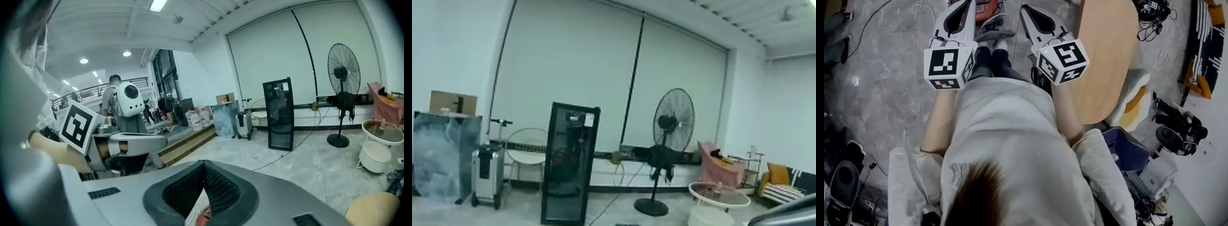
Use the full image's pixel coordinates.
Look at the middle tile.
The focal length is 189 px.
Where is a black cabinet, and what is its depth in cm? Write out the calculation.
Location: (569, 163)
Opposite edges: (545, 162), (591, 168)
Apparent span = √((591 - 545)² + (168 - 162)²) = 46 px
True span ≈ 38.9 cm
Depth = focal length × true span / apparent span = 189 × 38.9 / 46 = 159.8 cm
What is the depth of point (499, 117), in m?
2.174
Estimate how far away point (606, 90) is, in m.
2.642
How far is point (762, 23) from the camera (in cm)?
257.2
